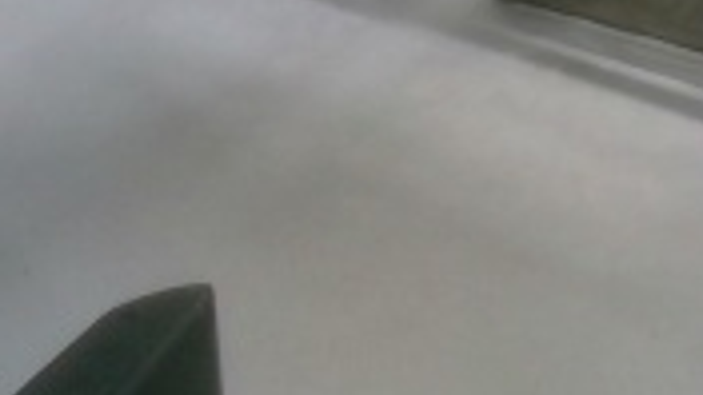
(1) distance from camera to point (201,53)? [cm] A rough figure will do. Return JSON.
Solution: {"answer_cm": 36}
(2) What's the range from the camera to point (193,205)? [cm] A rough figure will do. Return JSON.
Solution: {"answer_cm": 30}
(3) how about point (645,185), is it farther than 10 cm from the camera
Return JSON.
Solution: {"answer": true}
(4) Give me the direct distance from point (629,181) to point (193,205). [cm] A rough figure will do. Return JSON.
Solution: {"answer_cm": 14}
(5) Where along the depth axis is point (649,65), counting from the camera? [cm] A rough figure will do. Return JSON.
Solution: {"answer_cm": 26}
(6) Roughly how far is point (649,65) from point (45,161) in the actual scene? [cm] A rough figure will do. Return JSON.
Solution: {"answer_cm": 22}
(7) Find which of point (45,161) and point (629,181) lies farther from the camera. Return JSON.
Solution: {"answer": "point (45,161)"}
(8) Kindly provide the distance between point (645,185) and point (17,145). [cm] A rough figure will do. Return JSON.
Solution: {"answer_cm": 25}
